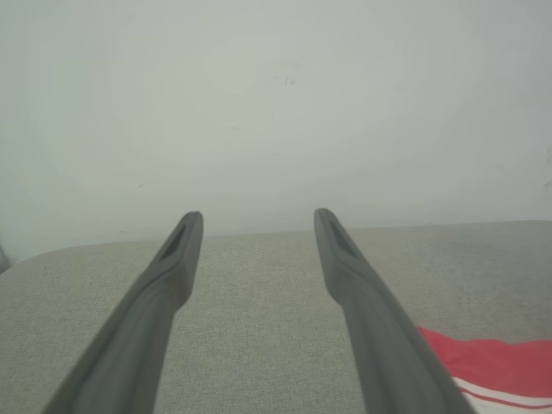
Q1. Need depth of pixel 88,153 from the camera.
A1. 56.2 cm.

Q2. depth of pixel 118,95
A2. 52.1 cm.

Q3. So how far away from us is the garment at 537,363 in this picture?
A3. 26.6 cm.

